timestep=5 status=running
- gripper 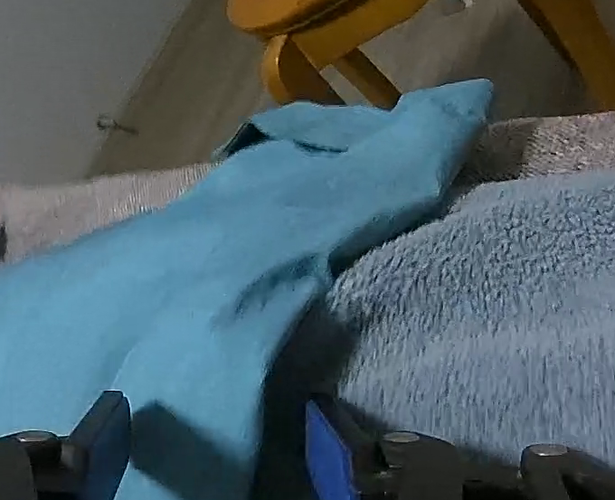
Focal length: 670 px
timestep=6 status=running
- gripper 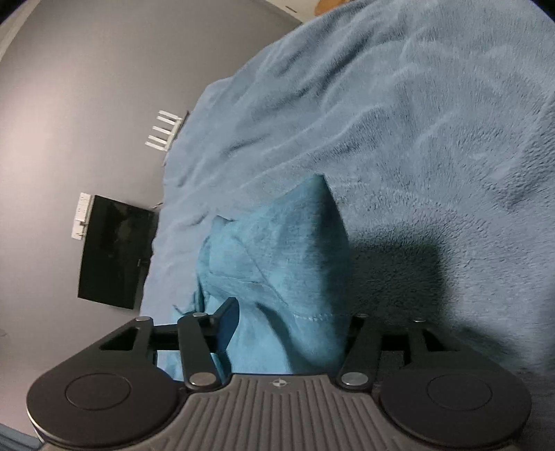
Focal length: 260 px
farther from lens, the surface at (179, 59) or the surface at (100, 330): the surface at (100, 330)
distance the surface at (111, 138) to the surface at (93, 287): 1.1 meters
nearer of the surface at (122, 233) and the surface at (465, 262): the surface at (465, 262)
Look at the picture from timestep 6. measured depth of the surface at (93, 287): 1.6 meters
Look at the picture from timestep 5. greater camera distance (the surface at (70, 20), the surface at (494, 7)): the surface at (70, 20)
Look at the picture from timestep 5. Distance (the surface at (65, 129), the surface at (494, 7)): 1.4 meters
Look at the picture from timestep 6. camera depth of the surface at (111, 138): 1.5 meters
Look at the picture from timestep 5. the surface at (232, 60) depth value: 2.0 meters
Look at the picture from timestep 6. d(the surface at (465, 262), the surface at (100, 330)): 2.6 meters
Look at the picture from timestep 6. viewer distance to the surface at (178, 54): 1.5 meters
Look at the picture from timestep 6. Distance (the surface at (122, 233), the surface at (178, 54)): 1.5 meters
